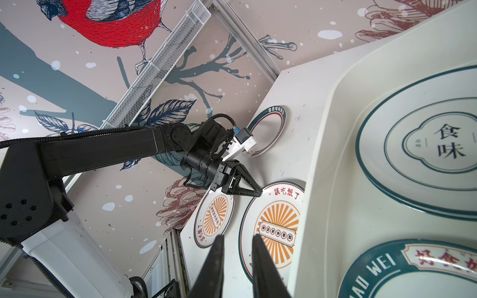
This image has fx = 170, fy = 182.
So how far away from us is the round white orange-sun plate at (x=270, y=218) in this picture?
Around 0.345m.

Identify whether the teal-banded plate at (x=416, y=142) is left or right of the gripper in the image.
Right.

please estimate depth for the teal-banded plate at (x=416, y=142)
Around 0.216m.

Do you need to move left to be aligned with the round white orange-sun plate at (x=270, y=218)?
No.

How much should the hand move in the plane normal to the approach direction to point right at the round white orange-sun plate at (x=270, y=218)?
0.071m to the right and 0.193m down.

